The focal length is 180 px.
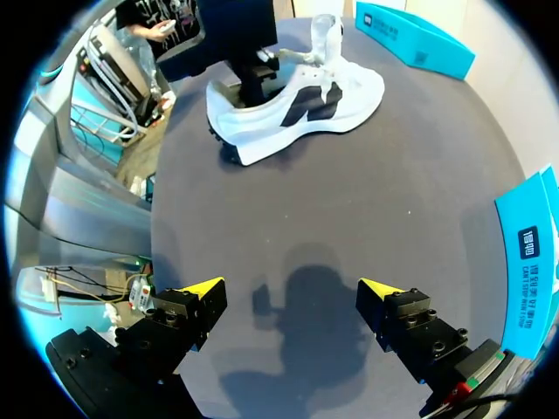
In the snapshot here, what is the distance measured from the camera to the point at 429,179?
0.220 meters

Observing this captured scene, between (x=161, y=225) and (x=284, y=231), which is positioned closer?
(x=284, y=231)

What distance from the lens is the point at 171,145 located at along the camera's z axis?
298mm

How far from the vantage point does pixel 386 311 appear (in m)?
0.069

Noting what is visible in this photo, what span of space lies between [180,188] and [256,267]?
0.185m

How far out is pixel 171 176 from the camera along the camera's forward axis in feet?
0.902

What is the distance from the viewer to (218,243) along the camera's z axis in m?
0.232

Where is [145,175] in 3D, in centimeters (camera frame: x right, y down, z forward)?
(-136.9, -37.3, 128.7)

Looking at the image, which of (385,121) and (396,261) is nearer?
(396,261)

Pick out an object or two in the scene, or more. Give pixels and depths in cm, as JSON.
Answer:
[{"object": "white shoe", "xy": [301, 99], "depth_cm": 19.5}]

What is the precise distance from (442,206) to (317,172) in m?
0.199

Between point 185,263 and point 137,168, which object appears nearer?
point 185,263

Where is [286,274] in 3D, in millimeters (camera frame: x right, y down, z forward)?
(-6, 72, 213)

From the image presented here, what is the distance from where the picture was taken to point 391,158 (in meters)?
0.235

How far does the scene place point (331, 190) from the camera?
23.3 cm

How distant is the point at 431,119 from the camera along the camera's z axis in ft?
0.810

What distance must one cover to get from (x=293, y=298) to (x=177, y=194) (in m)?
0.242

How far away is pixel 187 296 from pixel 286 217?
17.1 centimetres
